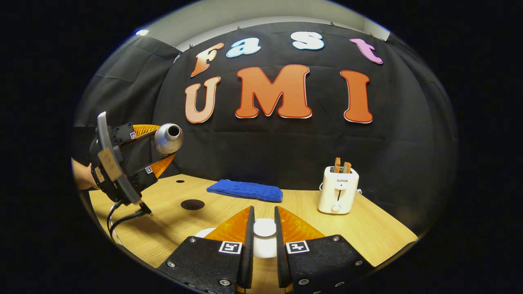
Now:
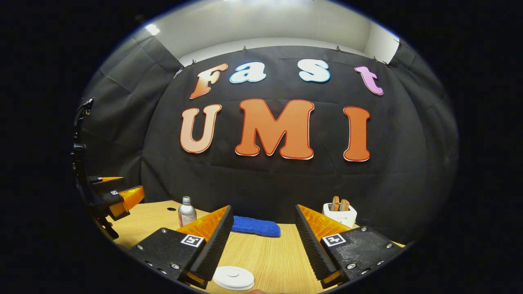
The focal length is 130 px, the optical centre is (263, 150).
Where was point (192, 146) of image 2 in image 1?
[196, 117]
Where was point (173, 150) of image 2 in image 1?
[179, 124]
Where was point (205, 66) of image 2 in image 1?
[202, 47]
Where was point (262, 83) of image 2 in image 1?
[257, 54]
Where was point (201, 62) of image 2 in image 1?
[198, 45]
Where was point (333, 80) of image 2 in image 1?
[327, 48]
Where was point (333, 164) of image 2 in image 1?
[334, 124]
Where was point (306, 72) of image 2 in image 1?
[300, 41]
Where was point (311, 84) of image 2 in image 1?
[306, 51]
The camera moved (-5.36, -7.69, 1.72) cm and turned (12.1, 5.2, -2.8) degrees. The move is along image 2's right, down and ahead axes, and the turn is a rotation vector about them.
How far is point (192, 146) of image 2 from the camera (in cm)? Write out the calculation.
In image 1: (196, 117)
Lens distortion: too large to triangulate
Depth ≈ 69.9 cm
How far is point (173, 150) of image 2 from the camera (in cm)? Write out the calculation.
In image 1: (179, 124)
Lens distortion: too large to triangulate
Depth ≈ 73.3 cm
